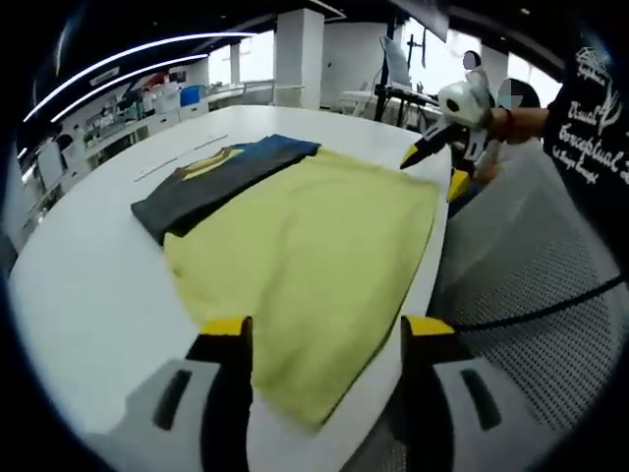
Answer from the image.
[INFO] point (279,180) z distance from camera: 30.3 centimetres
[INFO] depth of point (350,134): 51.9 centimetres
[INFO] point (483,197) camera distance: 21.2 centimetres
[INFO] point (412,176)/point (452,228) farther from lens: point (412,176)
[INFO] camera depth of point (400,371): 12.0 centimetres
[INFO] true distance point (483,197) to point (351,336): 23.7 centimetres
